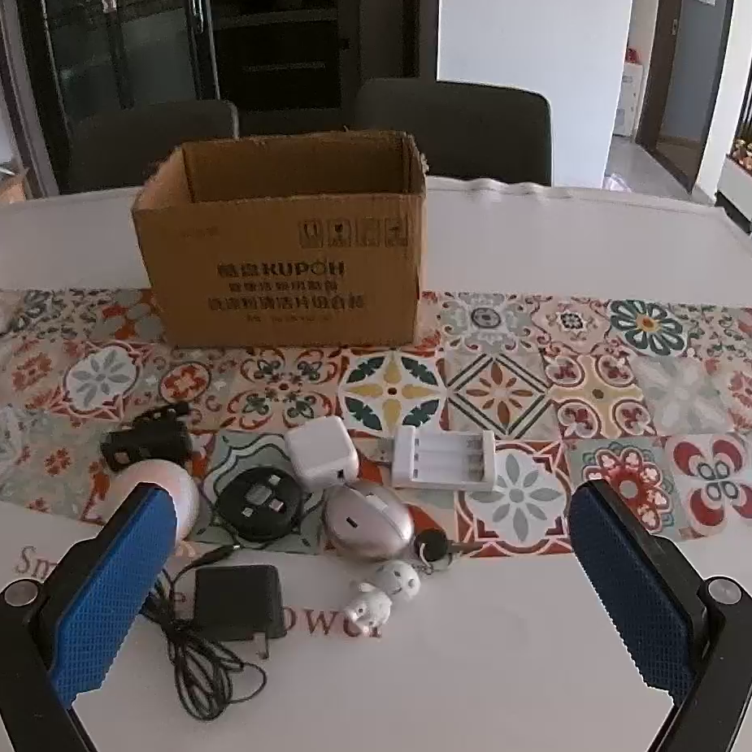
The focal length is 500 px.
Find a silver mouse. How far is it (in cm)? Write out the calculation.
Pixel: (370, 519)
Opposite edges: (323, 521), (413, 521)
Size in pixels = 413 - 323 = 90 px
Physical size ≈ 5.6 cm
Depth = focal length * physical size / size in pixels = 500 * 5.6 / 90 = 31.1 cm
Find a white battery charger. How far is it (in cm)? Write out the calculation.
Pixel: (443, 457)
Opposite edges: (392, 457), (495, 461)
Size in pixels = sqrt((495 - 392)^2 + (461 - 457)^2) = 103 px
Physical size ≈ 7.3 cm
Depth = focal length * physical size / size in pixels = 500 * 7.3 / 103 = 35.4 cm
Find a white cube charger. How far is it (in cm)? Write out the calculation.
Pixel: (322, 454)
Opposite edges: (292, 468), (352, 442)
Size in pixels = sqrt((352 - 292)^2 + (468 - 442)^2) = 65 px
Physical size ≈ 4.4 cm
Depth = focal length * physical size / size in pixels = 500 * 4.4 / 65 = 33.8 cm
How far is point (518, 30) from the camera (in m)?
1.220
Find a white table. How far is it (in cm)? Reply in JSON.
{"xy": [443, 719], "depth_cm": 22.4}
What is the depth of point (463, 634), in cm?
26.4
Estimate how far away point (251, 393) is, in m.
0.411
